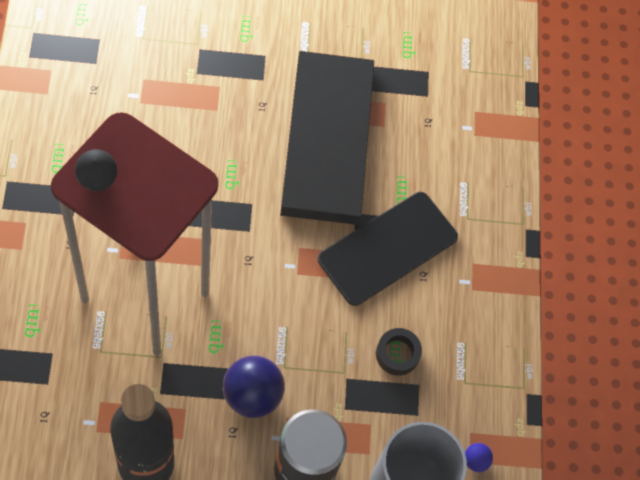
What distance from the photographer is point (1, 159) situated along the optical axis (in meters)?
1.519

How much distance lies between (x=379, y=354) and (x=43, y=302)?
1.236ft

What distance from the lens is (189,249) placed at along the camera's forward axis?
149.5 centimetres

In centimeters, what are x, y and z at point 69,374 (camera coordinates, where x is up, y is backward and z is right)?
(-14.6, -142.3, -27.2)

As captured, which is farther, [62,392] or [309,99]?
[309,99]

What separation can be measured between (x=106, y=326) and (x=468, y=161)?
1.549 ft

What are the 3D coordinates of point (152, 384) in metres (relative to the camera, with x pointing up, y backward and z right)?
(-0.157, -1.427, -0.182)

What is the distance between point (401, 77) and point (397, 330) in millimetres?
338

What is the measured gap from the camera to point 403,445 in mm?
1394

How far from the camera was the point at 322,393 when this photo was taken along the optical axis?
1440 mm

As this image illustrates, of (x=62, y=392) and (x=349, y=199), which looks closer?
(x=62, y=392)

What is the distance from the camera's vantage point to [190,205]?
47.31 inches

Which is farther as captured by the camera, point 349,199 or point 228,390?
point 349,199

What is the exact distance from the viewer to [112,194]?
119.9 cm

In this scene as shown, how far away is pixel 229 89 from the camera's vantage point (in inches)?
62.33

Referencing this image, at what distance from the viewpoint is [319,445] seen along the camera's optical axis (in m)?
1.291

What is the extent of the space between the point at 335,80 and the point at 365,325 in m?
0.305

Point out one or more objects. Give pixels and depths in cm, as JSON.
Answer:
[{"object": "can", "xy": [310, 447], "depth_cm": 128.9}, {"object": "bottle", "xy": [142, 436], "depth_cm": 122.8}]
